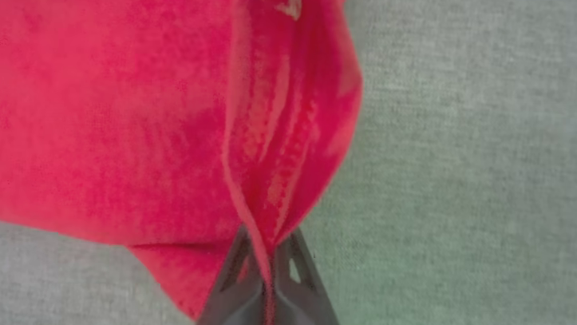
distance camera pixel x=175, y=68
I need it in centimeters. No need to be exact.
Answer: Approx. 11 centimeters.
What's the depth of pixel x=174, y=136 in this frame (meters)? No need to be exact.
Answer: Approx. 0.12 meters.
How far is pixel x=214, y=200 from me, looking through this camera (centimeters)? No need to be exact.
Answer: Approx. 12 centimeters.
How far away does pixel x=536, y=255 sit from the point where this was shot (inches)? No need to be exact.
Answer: Approx. 5 inches.
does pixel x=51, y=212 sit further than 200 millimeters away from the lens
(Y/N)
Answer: N.
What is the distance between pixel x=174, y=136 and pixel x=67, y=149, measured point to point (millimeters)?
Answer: Approx. 35 millimeters.
